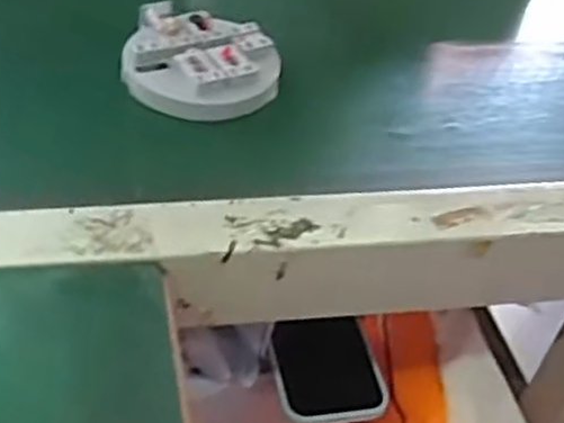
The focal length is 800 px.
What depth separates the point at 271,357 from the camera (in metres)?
0.593

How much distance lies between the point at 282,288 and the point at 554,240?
0.505 ft

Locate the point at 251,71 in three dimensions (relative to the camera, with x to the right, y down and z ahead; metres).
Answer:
(-0.020, -0.091, 0.510)

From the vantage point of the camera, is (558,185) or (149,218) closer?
(149,218)

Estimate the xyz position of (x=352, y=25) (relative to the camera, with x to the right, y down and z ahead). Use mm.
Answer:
(68, -183, 783)

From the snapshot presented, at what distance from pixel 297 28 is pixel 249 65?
0.278m

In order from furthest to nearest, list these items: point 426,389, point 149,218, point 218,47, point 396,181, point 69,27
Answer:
1. point 69,27
2. point 426,389
3. point 218,47
4. point 396,181
5. point 149,218

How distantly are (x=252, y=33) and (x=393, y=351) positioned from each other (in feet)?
0.929

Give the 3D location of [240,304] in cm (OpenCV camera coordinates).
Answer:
(-2.4, 5.0, 44.1)

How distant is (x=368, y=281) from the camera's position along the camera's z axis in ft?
1.494

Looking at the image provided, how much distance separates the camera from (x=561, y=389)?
601 millimetres

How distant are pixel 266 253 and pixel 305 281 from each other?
3.2cm

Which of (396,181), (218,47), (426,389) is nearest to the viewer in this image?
(396,181)

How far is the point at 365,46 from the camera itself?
2.630ft

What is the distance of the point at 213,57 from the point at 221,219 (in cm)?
13.7

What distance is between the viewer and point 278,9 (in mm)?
758

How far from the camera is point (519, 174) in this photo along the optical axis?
50.2cm

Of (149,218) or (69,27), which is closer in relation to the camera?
(149,218)

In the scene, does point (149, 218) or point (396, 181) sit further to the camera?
point (396, 181)

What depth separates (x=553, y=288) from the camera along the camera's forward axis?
50.0 centimetres

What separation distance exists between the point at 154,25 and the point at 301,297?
0.221m

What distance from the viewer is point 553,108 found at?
0.578 metres

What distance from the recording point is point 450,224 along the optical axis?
45.6 cm
